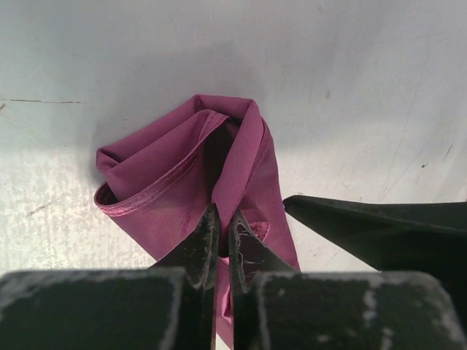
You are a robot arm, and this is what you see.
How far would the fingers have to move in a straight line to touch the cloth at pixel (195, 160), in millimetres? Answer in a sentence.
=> From the end effector fingertips to the cloth at pixel (195, 160) it is 29 millimetres.
